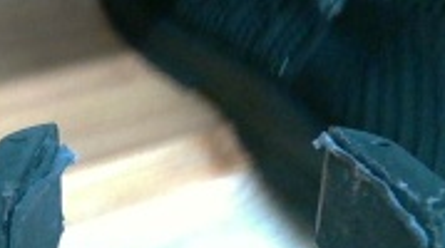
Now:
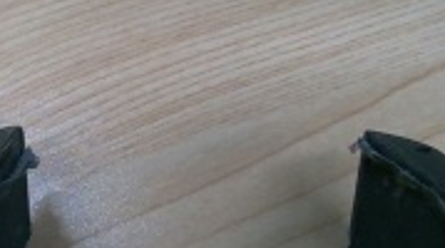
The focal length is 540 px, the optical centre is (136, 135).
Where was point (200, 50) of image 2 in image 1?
out of view
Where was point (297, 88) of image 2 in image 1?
out of view
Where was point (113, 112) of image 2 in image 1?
out of view
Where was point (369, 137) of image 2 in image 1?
on the gripper
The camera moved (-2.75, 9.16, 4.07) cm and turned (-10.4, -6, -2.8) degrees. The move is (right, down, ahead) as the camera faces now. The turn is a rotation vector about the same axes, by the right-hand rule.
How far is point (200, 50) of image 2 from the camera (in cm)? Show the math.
Same point in image 1: out of view, so can't triangulate
Depth by eye ≈ 13.0 cm
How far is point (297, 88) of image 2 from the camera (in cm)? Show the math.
Same point in image 1: out of view, so can't triangulate
Depth by eye ≈ 12.4 cm
